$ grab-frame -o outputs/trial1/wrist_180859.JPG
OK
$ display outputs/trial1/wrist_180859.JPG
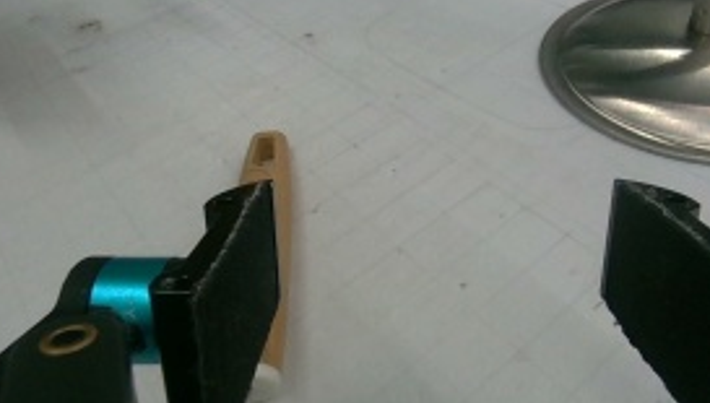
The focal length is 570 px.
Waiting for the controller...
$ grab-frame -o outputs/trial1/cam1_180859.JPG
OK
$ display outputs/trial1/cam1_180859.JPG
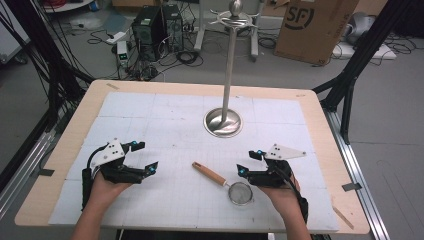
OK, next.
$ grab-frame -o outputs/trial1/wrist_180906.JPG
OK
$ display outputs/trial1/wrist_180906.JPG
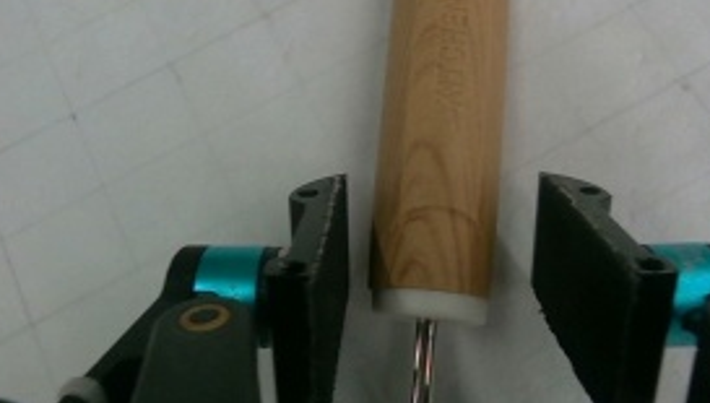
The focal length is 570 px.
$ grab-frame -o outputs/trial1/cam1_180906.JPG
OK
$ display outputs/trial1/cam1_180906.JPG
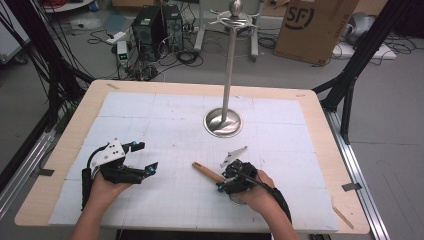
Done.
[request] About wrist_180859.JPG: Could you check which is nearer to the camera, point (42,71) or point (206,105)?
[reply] Of point (42,71) and point (206,105), the lower depth value goes to point (206,105).
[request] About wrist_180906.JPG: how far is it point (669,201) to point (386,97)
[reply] The distance from point (669,201) to point (386,97) is 6.0 centimetres.
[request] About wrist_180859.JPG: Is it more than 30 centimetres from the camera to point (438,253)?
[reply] No.
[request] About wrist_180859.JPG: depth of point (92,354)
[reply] The camera depth at point (92,354) is 6.3 centimetres.
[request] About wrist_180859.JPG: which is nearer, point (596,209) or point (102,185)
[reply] When point (596,209) and point (102,185) are compared by distance to the camera, the closer is point (596,209).
